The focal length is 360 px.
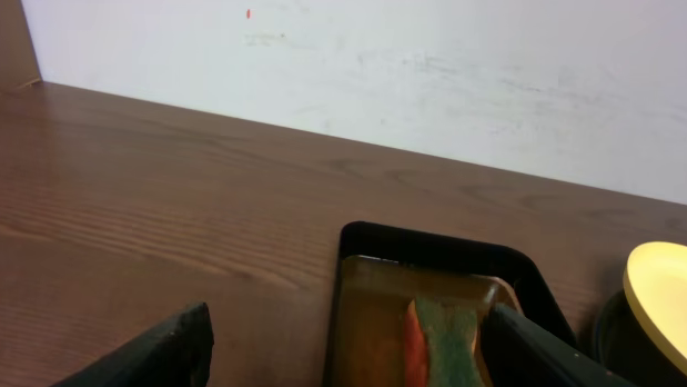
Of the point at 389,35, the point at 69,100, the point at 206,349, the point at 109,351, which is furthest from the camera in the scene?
the point at 69,100

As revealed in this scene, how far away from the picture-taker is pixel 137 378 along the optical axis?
6.3cm

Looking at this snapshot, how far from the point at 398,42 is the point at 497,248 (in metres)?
0.337

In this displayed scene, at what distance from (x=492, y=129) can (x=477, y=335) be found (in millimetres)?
404

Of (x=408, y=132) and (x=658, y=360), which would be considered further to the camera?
(x=408, y=132)

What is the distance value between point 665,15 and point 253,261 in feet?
2.020

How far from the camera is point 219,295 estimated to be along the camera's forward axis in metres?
0.300

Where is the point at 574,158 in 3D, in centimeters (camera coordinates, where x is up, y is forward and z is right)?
(5.8, 59.3, 38.5)

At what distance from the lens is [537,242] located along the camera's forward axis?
1.453 ft

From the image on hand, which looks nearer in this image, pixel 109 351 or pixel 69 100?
pixel 109 351

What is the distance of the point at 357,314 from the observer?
0.994 ft

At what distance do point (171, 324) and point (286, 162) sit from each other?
444 mm

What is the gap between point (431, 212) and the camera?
461 mm

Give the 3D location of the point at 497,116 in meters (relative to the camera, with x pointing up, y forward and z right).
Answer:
(0.123, 0.570, 0.245)

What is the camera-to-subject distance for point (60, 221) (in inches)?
13.53

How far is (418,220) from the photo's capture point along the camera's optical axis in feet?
1.448

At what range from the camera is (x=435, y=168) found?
22.74 inches

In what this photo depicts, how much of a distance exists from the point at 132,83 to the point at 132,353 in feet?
2.178

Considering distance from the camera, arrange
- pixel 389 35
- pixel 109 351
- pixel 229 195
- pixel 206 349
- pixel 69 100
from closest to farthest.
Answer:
pixel 206 349 → pixel 109 351 → pixel 229 195 → pixel 389 35 → pixel 69 100

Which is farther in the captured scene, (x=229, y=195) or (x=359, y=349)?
(x=229, y=195)

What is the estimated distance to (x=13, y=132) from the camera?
0.467 m

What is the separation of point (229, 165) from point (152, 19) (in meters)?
0.277

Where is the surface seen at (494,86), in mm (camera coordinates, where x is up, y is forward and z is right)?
(163, 546, 230)
